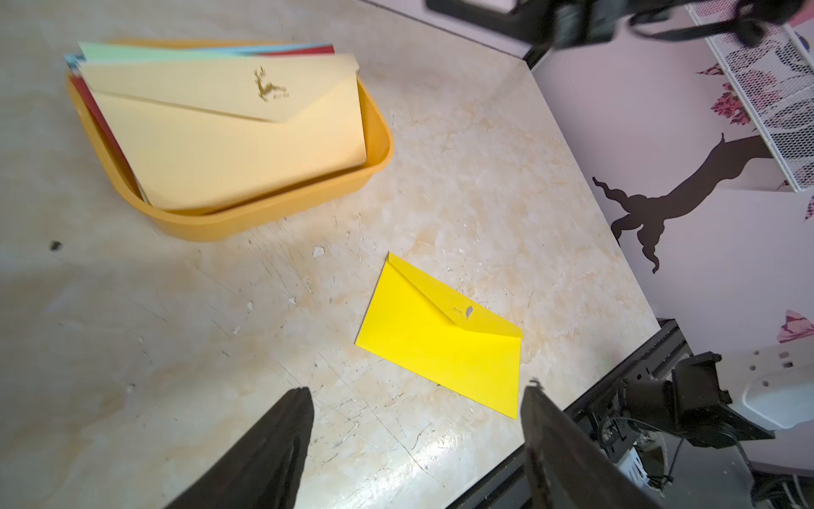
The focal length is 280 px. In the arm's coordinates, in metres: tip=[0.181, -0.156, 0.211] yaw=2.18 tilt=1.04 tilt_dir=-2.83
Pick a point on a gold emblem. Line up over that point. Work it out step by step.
Gold emblem: pixel (278, 92)
Where the gripper would land: (311, 407)
Gap right in the picture ≈ -0.082 m
Gap up in the picture ≈ 0.239 m
Picture right, in the arm's axes = (cos(yaw), sin(yaw)) = (cos(2.18), sin(2.18)) = (-0.572, 0.820)
Picture up, in the arm's axes = (-sin(yaw), cos(yaw)) = (-0.820, -0.572)
Move = gap right · picture right + gap up · picture up = -0.082 · (-0.572, 0.820) + 0.239 · (-0.820, -0.572) = (-0.149, -0.204) m
Goal = tip + move = (0.181, -0.156) + (-0.149, -0.204) = (0.032, -0.360) m
Length of the move = √((-0.149)² + (-0.204)²) = 0.253 m
Lined up before moving (within 0.02 m)? 0.253 ≥ 0.02, so no
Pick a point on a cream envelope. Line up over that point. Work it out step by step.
Cream envelope: pixel (227, 130)
Where the gripper would land: (311, 407)
Gap right in the picture ≈ -0.113 m
Gap up in the picture ≈ 0.193 m
Picture right, in the arm's axes = (cos(yaw), sin(yaw)) = (cos(2.18), sin(2.18)) = (-0.572, 0.820)
Picture up, in the arm's axes = (-sin(yaw), cos(yaw)) = (-0.820, -0.572)
Move = gap right · picture right + gap up · picture up = -0.113 · (-0.572, 0.820) + 0.193 · (-0.820, -0.572) = (-0.094, -0.203) m
Goal = tip + move = (0.181, -0.156) + (-0.094, -0.203) = (0.087, -0.359) m
Length of the move = √((-0.094)² + (-0.203)²) = 0.224 m
Lined up before moving (within 0.02 m)? 0.224 ≥ 0.02, so no
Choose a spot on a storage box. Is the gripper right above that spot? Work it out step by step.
Storage box: pixel (210, 227)
Where the gripper would land: (311, 407)
Gap right in the picture ≈ -0.105 m
Gap up in the picture ≈ 0.116 m
Picture right, in the arm's axes = (cos(yaw), sin(yaw)) = (cos(2.18), sin(2.18)) = (-0.572, 0.820)
Picture up, in the arm's axes = (-sin(yaw), cos(yaw)) = (-0.820, -0.572)
Move = gap right · picture right + gap up · picture up = -0.105 · (-0.572, 0.820) + 0.116 · (-0.820, -0.572) = (-0.035, -0.152) m
Goal = tip + move = (0.181, -0.156) + (-0.035, -0.152) = (0.146, -0.308) m
Length of the move = √((-0.035)² + (-0.152)²) = 0.156 m
Lined up (within 0.02 m)? 0.156 ≥ 0.02, so no
